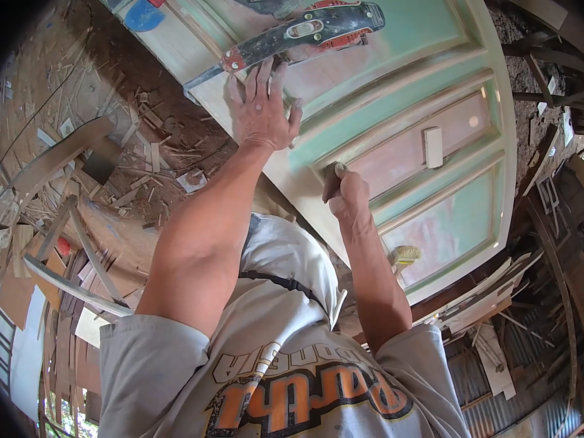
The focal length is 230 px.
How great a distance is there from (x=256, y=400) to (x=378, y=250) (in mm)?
324

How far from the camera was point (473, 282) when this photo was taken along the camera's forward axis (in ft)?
3.204

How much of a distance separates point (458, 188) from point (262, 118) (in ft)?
1.966

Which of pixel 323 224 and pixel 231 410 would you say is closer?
pixel 231 410

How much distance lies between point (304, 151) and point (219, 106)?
8.16 inches

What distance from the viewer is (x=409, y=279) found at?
2.741 feet

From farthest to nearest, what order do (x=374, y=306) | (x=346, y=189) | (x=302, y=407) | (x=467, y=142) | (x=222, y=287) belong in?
(x=467, y=142) → (x=346, y=189) → (x=374, y=306) → (x=222, y=287) → (x=302, y=407)

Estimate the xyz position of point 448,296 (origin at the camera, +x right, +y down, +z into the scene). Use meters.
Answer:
(0.945, 0.466, 1.065)

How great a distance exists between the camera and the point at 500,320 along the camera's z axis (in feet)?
6.243

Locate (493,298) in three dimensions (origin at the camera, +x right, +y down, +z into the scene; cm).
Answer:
(144.6, 56.3, 104.9)

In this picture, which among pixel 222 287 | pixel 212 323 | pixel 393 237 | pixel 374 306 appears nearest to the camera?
pixel 212 323

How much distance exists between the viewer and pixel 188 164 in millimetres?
1259

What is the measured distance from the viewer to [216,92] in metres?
0.374

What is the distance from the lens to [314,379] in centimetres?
18.5

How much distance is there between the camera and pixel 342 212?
0.412 m

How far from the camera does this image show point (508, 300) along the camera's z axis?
1.097m

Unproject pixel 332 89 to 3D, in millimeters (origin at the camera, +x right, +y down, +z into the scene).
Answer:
(76, -261, 393)

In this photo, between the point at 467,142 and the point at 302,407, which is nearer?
the point at 302,407

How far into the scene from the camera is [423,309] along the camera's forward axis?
1143 millimetres

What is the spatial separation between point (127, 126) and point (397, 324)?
1573 mm

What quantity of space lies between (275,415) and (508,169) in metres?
0.893

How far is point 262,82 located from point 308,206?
31.6 cm

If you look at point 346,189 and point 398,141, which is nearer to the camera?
point 346,189
